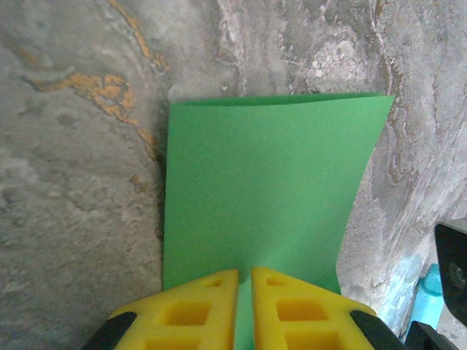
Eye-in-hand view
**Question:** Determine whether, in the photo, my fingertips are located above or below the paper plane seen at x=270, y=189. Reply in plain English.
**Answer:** In the photo, the fingertips are below the paper plane seen at x=270, y=189.

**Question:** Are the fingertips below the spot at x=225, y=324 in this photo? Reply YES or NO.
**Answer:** NO.

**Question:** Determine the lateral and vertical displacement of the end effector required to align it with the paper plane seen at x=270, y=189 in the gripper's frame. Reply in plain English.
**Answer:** To line the gripper up with the paper plane seen at x=270, y=189 in its own frame, it should move 0.3 inches right and 1.2 inches up.

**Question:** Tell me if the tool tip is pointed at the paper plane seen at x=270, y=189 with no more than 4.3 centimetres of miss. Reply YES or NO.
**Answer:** YES

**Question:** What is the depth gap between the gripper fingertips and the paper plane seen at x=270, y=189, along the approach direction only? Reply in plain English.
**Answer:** The remaining forward travel before the fingers are even with the paper plane seen at x=270, y=189 is 0.3 inches.

